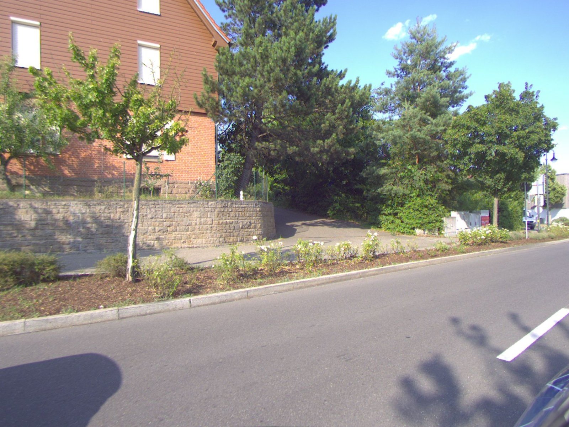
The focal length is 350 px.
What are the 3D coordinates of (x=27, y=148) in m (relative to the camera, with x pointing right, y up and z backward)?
(-9.66, 2.33, -12.99)

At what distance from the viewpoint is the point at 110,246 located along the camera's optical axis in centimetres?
1131

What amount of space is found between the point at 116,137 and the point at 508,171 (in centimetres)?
1597

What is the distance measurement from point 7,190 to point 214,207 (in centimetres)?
691

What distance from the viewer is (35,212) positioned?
10.4m

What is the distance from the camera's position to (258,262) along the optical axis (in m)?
7.64

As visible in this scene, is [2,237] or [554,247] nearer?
[2,237]

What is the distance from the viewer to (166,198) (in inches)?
492

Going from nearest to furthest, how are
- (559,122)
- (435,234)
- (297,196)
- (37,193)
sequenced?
(37,193), (559,122), (435,234), (297,196)

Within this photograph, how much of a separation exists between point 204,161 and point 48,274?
1046cm

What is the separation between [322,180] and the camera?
27.9 m

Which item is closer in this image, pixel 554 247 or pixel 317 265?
pixel 317 265

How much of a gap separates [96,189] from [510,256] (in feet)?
46.0

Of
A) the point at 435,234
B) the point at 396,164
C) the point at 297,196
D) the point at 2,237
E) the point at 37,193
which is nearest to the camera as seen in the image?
the point at 2,237

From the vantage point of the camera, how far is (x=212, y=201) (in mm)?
13028

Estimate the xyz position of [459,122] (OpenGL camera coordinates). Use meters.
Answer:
(7.80, 3.89, -15.95)

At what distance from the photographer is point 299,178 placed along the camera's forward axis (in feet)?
101

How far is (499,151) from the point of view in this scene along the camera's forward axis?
1682 cm

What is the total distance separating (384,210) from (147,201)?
543 inches

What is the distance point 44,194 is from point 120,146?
30.2 feet

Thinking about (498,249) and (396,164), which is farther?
(396,164)

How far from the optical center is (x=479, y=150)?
600 inches

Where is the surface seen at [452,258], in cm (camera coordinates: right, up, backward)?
(525, -134, -1120)
